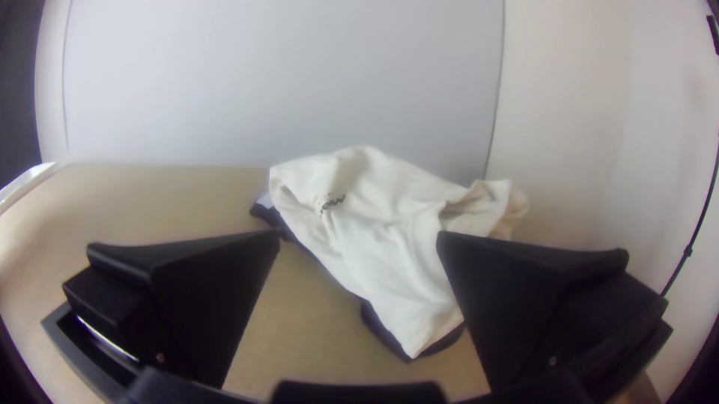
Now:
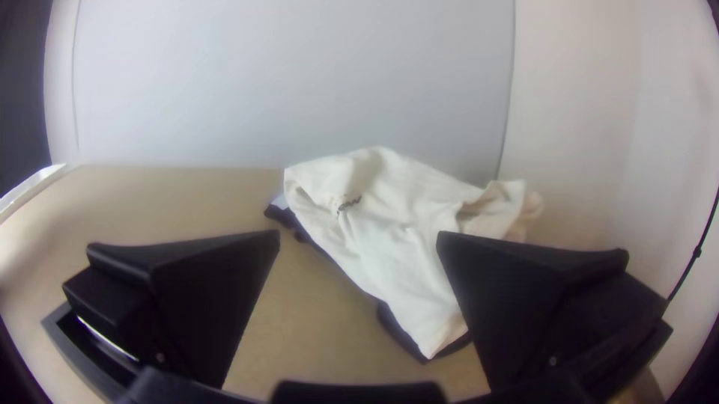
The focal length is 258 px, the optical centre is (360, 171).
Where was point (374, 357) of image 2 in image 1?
[359, 356]
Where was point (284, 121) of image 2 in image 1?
[272, 120]
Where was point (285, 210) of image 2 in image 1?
[270, 209]
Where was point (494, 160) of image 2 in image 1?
[482, 160]
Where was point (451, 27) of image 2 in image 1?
[440, 27]
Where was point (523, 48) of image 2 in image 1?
[511, 48]
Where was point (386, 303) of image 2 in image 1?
[369, 302]
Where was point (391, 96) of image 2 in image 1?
[378, 96]
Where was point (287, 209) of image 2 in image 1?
[273, 207]
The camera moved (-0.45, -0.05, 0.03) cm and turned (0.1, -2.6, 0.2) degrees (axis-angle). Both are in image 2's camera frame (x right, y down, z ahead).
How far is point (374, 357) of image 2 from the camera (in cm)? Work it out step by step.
Match in image 1: (359, 356)
Lens distortion: too large to triangulate
Estimated depth ≈ 17.2 cm
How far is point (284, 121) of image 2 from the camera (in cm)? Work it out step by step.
Match in image 1: (272, 120)
Lens distortion: small
With the camera's turn undone = (272, 120) rotated by (-0.1, 2.6, -0.2) degrees = (285, 121)
Disparity in x = 285 − 284 = 1 px, too small to triangulate
Estimated depth ≈ 70.0 cm
